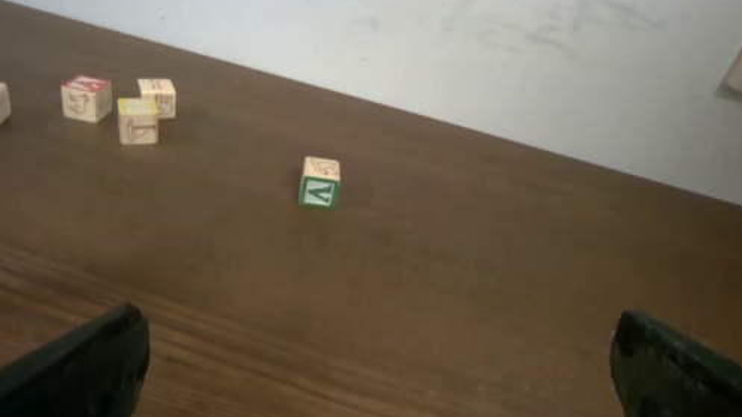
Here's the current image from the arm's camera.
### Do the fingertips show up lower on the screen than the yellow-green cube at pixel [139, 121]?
yes

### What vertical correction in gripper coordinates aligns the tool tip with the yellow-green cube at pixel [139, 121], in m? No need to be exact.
down 0.08 m

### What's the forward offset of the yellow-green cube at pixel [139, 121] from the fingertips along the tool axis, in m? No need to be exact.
about 0.32 m

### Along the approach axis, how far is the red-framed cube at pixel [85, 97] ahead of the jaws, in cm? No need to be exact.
about 34 cm

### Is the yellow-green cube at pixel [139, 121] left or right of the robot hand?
left

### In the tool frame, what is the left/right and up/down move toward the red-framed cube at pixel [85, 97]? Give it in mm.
left 262 mm; down 60 mm

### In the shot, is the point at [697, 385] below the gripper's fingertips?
yes

